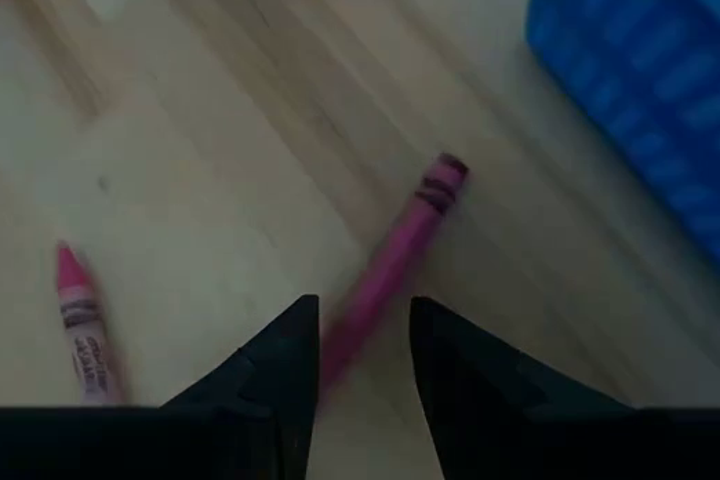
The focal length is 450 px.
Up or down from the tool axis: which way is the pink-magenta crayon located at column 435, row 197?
up
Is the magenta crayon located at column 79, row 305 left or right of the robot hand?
left
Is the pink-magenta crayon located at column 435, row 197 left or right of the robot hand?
right
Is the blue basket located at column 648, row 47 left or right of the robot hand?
right
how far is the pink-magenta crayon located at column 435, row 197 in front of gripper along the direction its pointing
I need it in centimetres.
1.3
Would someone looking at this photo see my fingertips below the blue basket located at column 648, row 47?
yes
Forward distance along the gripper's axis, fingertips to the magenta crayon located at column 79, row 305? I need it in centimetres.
0.9
